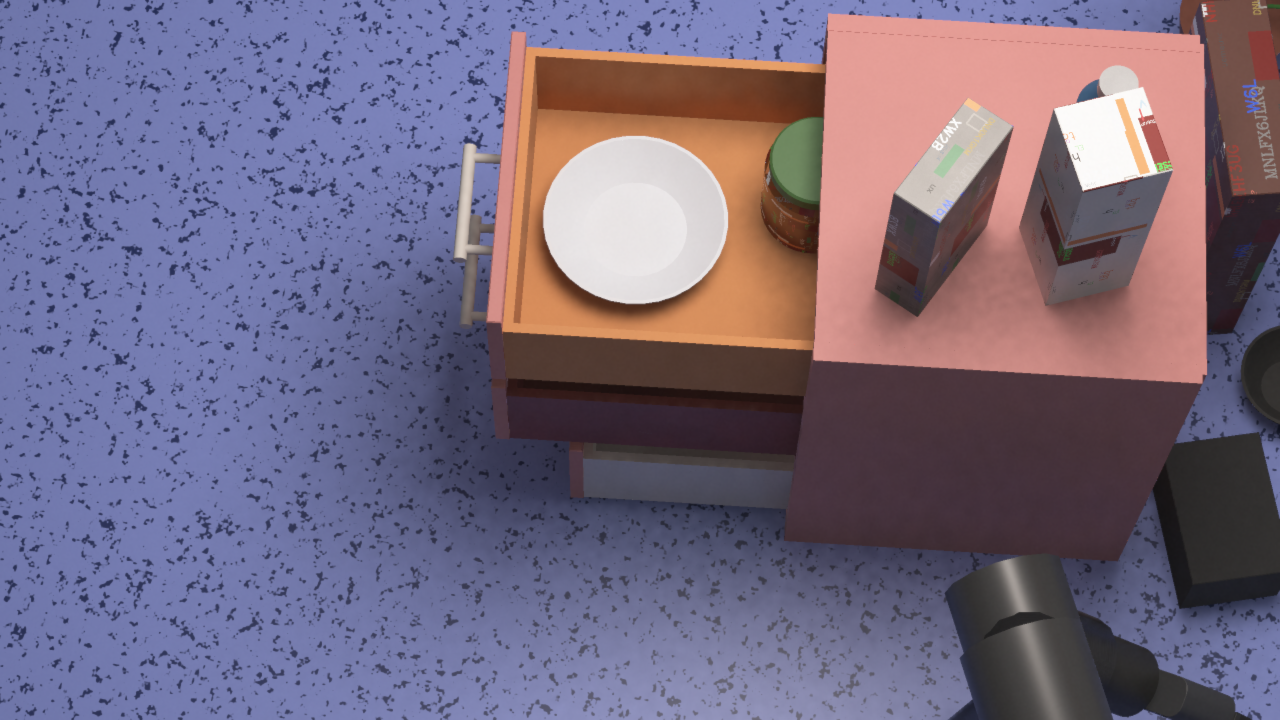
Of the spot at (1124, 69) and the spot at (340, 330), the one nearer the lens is the spot at (1124, 69).
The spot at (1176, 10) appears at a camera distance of 9.9 feet.
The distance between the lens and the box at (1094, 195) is 7.4 feet.
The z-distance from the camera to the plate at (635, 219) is 8.6 feet.
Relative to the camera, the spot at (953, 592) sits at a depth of 8.2 feet.
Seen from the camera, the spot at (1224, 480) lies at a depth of 9.1 feet.
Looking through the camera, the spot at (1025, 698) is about 7.6 feet away.
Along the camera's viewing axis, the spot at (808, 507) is 9.0 feet out.
